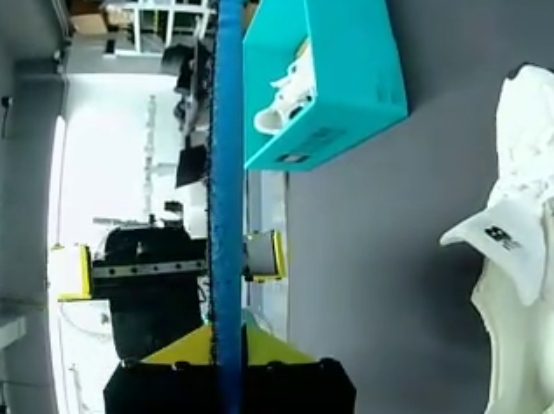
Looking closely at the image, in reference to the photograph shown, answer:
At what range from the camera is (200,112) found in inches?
144.69

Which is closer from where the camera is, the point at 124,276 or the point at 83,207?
the point at 124,276

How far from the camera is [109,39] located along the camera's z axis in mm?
4356

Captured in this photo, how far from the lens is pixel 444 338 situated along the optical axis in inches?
15.12

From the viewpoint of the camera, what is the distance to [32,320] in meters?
3.849

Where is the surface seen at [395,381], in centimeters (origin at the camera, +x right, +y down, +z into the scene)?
(17.4, 24.7, 46.3)

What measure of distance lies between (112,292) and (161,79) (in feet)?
15.392

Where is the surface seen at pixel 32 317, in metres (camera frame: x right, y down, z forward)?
(-3.126, 1.493, 3.857)

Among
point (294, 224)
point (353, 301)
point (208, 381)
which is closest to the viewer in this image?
point (208, 381)

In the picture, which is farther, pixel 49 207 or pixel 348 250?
pixel 49 207

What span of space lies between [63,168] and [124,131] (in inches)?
36.36

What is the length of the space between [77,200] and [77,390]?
113.13 inches

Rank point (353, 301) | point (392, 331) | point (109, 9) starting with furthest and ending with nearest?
point (109, 9)
point (353, 301)
point (392, 331)

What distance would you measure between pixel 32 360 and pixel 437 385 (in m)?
5.127

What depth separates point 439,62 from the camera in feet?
1.287

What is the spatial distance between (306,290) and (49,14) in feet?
15.692

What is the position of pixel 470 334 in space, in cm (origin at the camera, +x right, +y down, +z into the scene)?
(21.4, 13.9, 34.4)

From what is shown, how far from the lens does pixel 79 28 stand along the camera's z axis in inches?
158.15

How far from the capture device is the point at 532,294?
0.166m

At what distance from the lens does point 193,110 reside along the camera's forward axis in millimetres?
3722

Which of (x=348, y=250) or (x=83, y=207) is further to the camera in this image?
(x=83, y=207)

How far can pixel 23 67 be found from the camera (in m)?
4.003

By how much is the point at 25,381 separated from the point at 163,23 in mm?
5139
